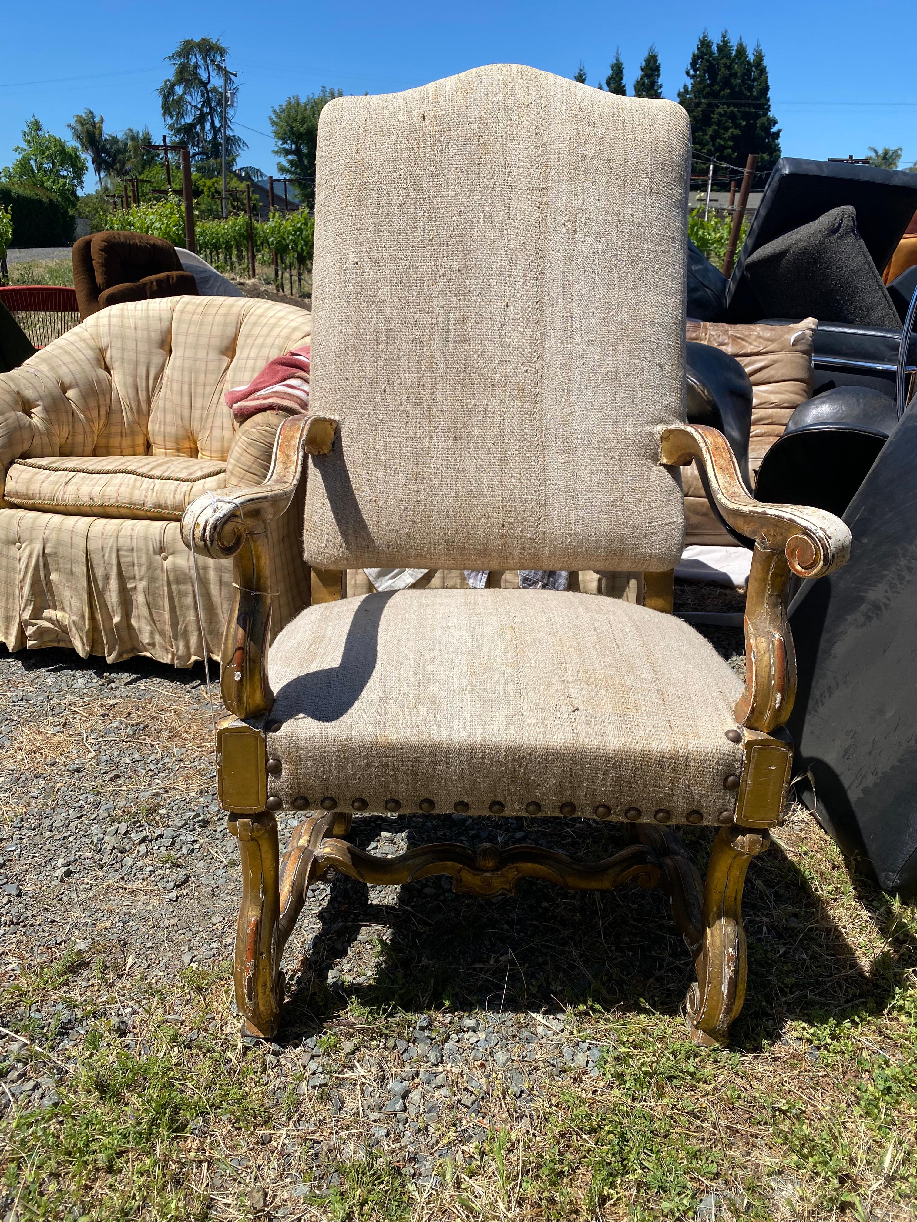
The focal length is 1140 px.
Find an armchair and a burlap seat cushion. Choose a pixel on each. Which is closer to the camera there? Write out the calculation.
Armchair: at (505, 498), depth ≈ 167.8 cm
Burlap seat cushion: at (503, 706), depth ≈ 134.0 cm
Comparison: 134.0 < 167.8
Answer: burlap seat cushion
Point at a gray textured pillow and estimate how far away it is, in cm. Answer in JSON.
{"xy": [822, 274], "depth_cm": 327.9}
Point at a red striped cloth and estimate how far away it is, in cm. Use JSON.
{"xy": [274, 388], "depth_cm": 241.9}
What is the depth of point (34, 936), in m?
1.66
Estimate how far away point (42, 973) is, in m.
1.58
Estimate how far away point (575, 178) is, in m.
1.69
